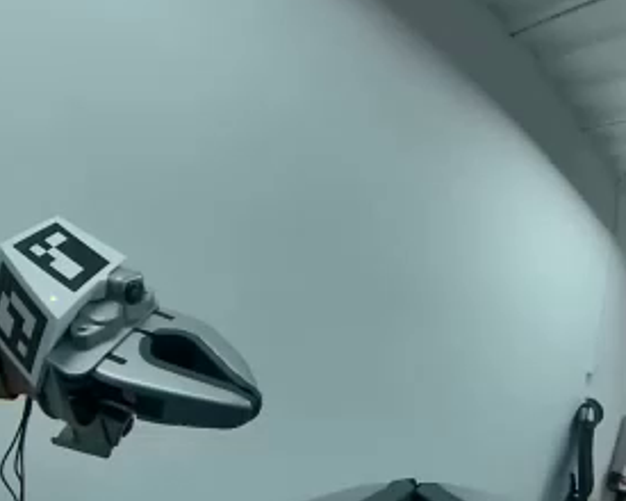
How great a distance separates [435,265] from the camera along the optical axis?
1001 mm

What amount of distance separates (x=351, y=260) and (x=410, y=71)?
0.616m

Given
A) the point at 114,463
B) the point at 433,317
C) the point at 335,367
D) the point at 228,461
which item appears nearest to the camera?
the point at 114,463

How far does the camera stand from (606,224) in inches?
60.36

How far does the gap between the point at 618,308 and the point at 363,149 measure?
200.4 centimetres

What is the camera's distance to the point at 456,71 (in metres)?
1.069

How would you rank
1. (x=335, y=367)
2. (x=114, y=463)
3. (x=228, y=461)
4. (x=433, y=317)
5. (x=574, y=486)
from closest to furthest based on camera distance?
(x=114, y=463) → (x=228, y=461) → (x=335, y=367) → (x=433, y=317) → (x=574, y=486)

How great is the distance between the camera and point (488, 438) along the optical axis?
1.076 meters

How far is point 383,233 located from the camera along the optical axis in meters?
0.932

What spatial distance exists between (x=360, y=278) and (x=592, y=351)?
5.235 ft

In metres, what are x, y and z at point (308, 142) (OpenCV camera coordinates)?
(-0.017, -0.264, 0.859)

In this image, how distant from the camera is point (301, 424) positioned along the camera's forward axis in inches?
31.91

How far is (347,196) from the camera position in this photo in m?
0.895

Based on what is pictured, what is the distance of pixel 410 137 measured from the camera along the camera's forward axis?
98.2 cm

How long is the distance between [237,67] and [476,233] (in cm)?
85.8

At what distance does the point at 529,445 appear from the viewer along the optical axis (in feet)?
3.885

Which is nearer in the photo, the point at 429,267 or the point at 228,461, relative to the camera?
the point at 228,461

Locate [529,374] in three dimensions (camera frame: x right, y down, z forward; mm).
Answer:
(896, 514, 1184)

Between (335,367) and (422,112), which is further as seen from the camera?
(422,112)

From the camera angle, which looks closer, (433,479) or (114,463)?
(114,463)

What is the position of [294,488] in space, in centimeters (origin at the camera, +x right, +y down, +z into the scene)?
(-8.0, 61.0, 78.6)

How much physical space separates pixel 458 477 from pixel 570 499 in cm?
96.2

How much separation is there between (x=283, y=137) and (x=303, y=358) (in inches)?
20.82
